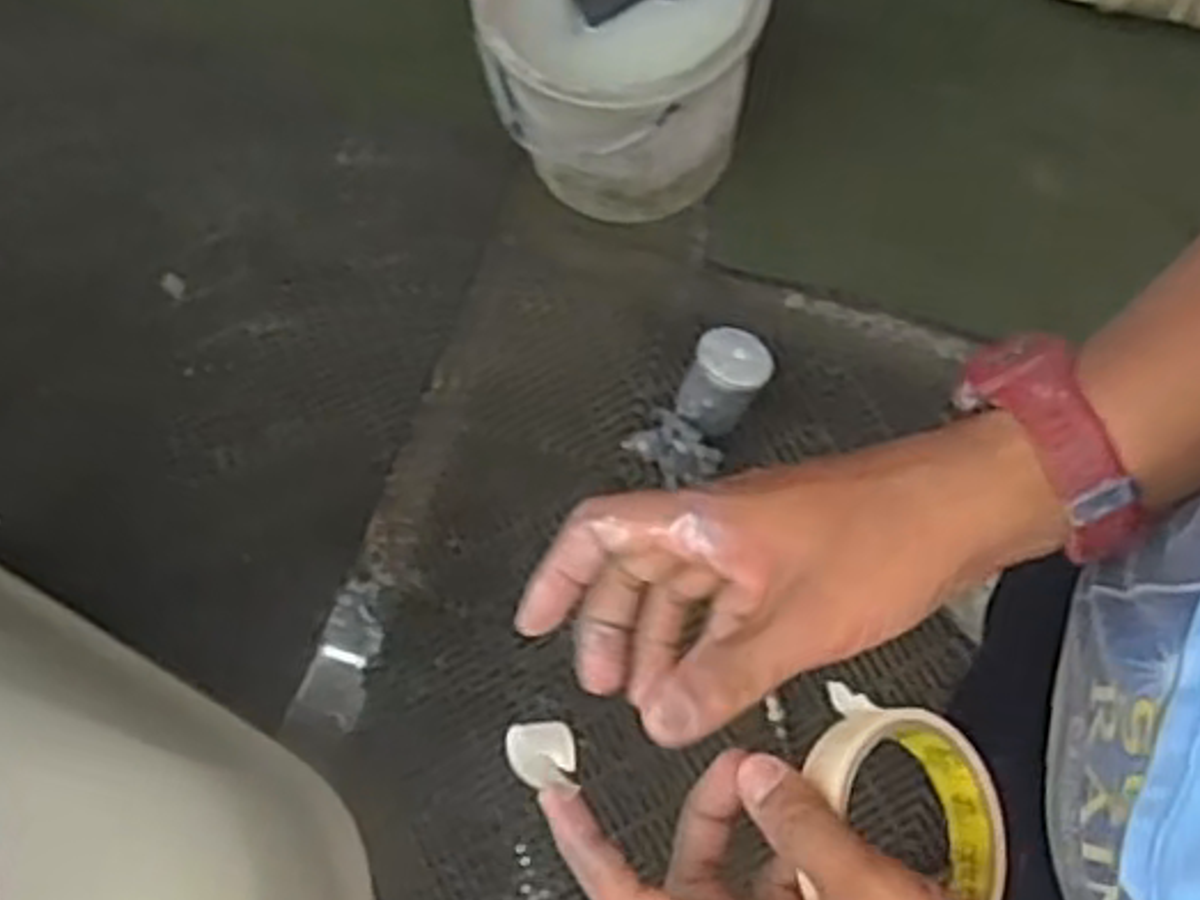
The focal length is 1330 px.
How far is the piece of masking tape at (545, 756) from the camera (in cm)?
45.5
